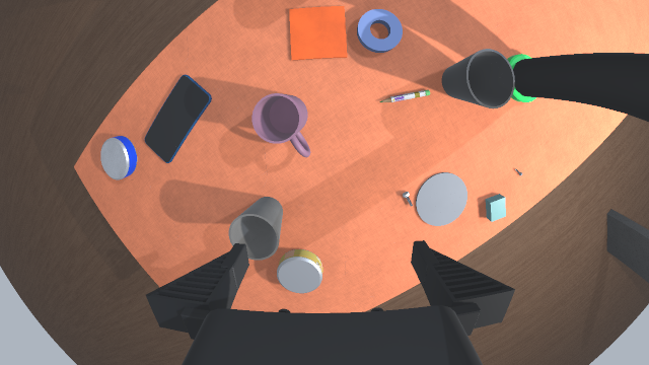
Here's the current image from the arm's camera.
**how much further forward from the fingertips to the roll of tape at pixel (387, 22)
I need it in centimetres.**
27.8 cm more.

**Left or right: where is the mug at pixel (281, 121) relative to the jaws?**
Pretty sure it's left.

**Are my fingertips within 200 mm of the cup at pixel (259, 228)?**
no

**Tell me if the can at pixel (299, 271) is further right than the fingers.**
no

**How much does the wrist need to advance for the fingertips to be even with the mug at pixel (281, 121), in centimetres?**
Close to 29.8 cm.

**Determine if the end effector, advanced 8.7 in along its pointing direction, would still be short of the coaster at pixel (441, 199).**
yes

